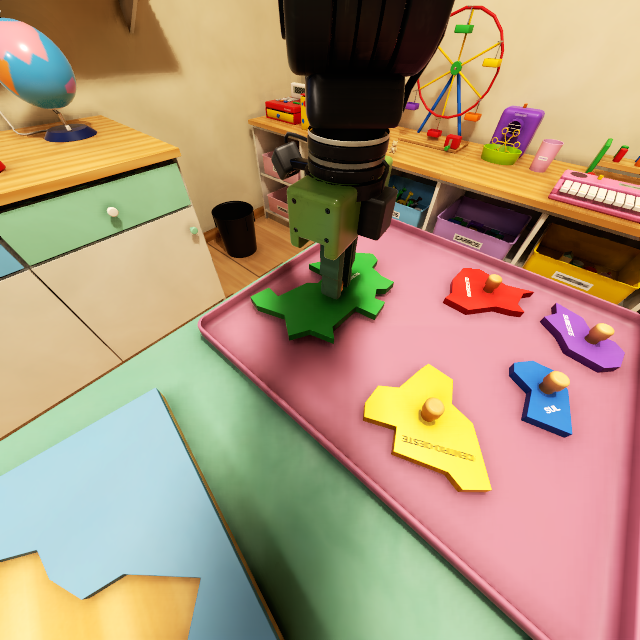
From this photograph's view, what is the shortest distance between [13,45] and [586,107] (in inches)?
75.59

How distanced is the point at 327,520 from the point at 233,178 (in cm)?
196.3

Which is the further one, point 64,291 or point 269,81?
point 269,81

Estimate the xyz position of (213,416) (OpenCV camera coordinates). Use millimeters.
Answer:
(-100, 91, 250)

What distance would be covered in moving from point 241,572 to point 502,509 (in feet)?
0.629

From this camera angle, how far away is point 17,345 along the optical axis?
81.4 cm

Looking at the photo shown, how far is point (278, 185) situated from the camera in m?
1.965

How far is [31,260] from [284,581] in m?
1.024

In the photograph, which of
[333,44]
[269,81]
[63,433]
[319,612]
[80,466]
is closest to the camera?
[333,44]

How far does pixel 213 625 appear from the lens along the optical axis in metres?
0.151

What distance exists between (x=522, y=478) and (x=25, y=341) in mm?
1240

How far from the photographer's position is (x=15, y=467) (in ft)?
0.721

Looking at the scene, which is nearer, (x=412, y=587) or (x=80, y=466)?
(x=412, y=587)

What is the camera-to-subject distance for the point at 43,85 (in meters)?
0.783

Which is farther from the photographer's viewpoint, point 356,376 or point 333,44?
point 356,376

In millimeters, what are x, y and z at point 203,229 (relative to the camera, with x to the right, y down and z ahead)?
(-771, -599, 1758)

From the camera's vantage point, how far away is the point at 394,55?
0.508 ft

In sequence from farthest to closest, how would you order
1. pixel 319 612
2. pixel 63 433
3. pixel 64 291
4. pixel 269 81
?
pixel 269 81
pixel 64 291
pixel 63 433
pixel 319 612

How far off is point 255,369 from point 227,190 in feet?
5.934

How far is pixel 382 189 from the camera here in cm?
22.0

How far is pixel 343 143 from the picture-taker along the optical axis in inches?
7.27

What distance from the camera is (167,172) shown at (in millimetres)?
888

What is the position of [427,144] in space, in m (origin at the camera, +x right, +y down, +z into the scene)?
(0.513, -0.838, 1.269)
